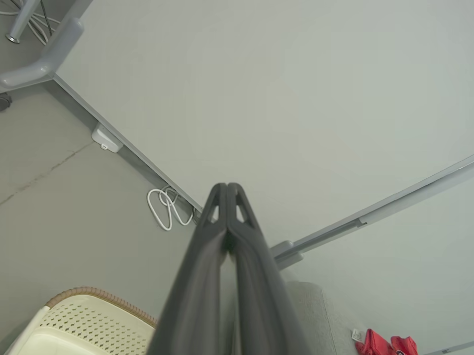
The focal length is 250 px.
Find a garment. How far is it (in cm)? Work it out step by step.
Location: (405, 347)
Opposite edges: (355, 345), (415, 345)
Size in pixels = 415 - 355 = 60 px
Real size ≈ 13.5 cm
Depth = focal length · real size / size in pixels = 250 · 13.5 / 60 = 56.2 cm
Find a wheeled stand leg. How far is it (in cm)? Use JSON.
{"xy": [36, 73], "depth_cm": 62.2}
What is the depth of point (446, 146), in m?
0.70
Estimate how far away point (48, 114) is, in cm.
68.1
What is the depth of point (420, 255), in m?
0.92
